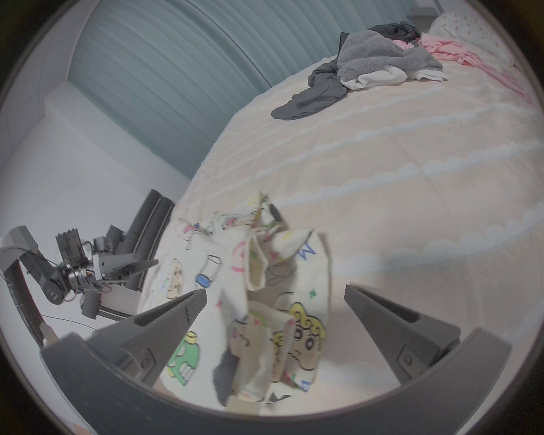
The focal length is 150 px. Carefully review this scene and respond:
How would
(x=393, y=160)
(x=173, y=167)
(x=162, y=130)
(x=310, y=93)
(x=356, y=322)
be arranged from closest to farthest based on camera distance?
(x=356, y=322) → (x=393, y=160) → (x=310, y=93) → (x=162, y=130) → (x=173, y=167)

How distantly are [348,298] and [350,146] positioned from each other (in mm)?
167

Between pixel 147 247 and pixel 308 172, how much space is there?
6.314 feet

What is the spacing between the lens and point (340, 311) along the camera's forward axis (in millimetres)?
87

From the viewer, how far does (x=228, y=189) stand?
295 mm

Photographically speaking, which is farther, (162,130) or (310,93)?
(162,130)

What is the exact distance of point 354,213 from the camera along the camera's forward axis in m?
0.12

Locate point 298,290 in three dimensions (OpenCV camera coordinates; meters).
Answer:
(0.021, 0.057, 0.106)

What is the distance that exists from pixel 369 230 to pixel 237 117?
3.381 feet

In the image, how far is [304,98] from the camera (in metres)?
0.24

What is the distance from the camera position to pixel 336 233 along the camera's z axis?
12.0 cm

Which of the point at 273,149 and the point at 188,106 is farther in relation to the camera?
the point at 188,106

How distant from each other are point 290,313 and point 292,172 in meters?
0.17

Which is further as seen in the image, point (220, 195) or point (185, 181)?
point (185, 181)

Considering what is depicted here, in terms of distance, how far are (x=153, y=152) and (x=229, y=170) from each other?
2.08 meters

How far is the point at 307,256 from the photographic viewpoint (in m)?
0.11

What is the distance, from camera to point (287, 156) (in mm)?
226

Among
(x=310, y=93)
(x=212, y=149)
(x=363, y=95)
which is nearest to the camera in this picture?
(x=363, y=95)

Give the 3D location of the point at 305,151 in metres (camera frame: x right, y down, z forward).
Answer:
(0.051, -0.099, 0.204)

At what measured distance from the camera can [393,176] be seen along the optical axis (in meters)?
0.11

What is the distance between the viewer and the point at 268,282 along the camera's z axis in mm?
123

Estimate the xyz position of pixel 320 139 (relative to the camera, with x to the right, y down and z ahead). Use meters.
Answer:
(0.074, -0.118, 0.199)

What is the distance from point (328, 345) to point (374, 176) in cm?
14.9
